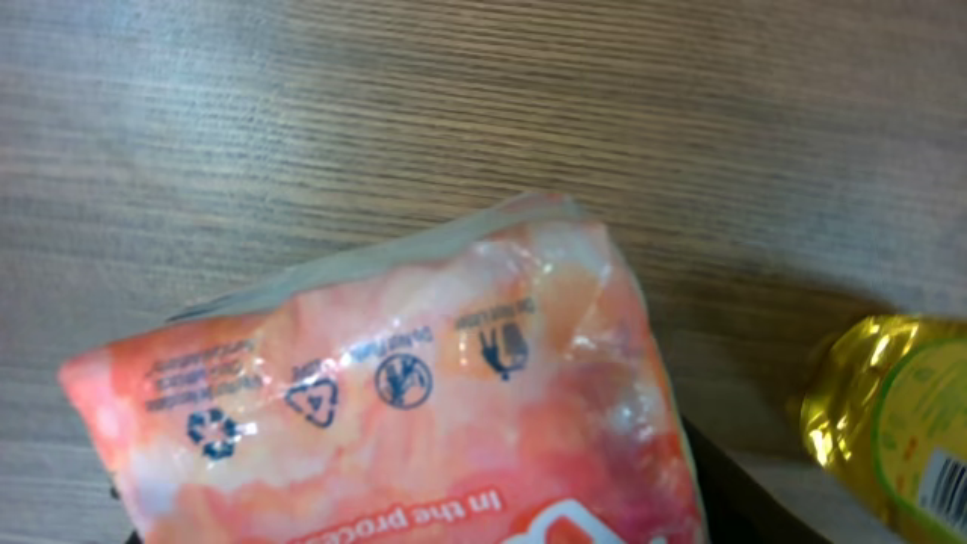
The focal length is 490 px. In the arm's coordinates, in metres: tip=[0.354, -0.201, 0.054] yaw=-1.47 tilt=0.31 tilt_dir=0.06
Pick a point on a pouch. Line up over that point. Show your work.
Pouch: at (408, 395)
Spot straight below the gripper: (478, 348)
Gap right in the picture ≈ -0.009 m
Gap up in the picture ≈ 0.025 m, ignoring height (the point only appears below the landing spot because of the viewpoint)
Picture right, in the arm's axes = (cos(yaw), sin(yaw)) = (cos(-1.47), sin(-1.47)) = (0.101, -0.995)
Picture up, in the arm's axes = (-sin(yaw), cos(yaw)) = (0.995, 0.101)
Move = gap right × picture right + gap up × picture up = -0.009 × (0.101, -0.995) + 0.025 × (0.995, 0.101) = (0.024, 0.011) m
Target = tip + move = (0.354, -0.201) + (0.024, 0.011) = (0.378, -0.190) m
Distance to move = √(0.024² + 0.011²) = 0.026 m
Lined up before the move (within 0.02 m)? 0.026 ≥ 0.02, so no
